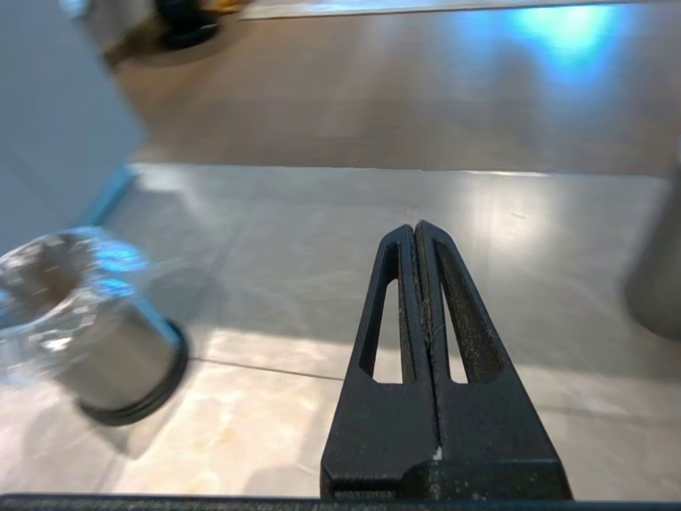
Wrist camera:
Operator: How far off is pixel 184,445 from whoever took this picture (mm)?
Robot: ~798 millimetres
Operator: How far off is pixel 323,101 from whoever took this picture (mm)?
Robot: ~1439 millimetres
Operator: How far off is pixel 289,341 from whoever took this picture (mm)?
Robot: ~892 millimetres
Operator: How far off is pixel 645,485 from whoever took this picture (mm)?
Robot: ~607 millimetres
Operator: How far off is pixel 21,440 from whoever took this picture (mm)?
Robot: ~873 millimetres
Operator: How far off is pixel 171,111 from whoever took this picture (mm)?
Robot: ~1563 millimetres
